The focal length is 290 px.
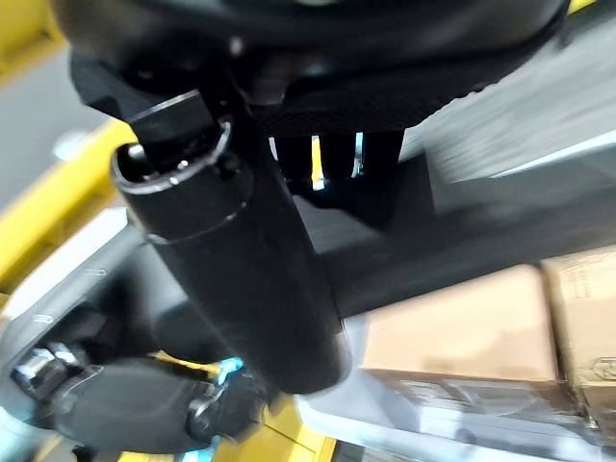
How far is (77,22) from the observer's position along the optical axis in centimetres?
4.0

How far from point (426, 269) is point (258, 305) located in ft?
0.192

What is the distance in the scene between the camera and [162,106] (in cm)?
5.1

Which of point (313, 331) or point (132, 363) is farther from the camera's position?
point (132, 363)

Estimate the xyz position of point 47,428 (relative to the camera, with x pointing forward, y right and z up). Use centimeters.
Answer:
(14.9, -13.4, -9.8)

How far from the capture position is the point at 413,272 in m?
0.097

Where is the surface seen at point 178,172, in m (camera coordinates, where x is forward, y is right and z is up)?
(0.052, -0.023, 0.012)

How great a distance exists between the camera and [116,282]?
144 millimetres

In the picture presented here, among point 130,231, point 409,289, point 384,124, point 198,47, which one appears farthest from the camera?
point 130,231

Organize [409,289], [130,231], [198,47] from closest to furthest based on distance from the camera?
1. [198,47]
2. [409,289]
3. [130,231]

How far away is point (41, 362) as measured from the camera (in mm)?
143

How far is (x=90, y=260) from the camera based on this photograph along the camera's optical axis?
14.8 cm

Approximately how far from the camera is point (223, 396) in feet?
0.539

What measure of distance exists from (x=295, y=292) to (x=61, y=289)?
14.1 centimetres

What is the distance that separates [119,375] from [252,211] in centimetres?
15.2

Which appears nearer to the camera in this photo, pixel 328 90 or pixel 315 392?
pixel 328 90

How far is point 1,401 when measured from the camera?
144mm

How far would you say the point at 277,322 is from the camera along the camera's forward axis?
77 mm

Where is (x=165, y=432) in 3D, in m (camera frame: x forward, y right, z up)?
(0.159, -0.077, -0.105)

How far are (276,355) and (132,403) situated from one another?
12.1 cm

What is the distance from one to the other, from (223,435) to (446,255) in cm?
15.9

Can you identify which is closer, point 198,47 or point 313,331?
point 198,47

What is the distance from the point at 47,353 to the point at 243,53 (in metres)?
0.176
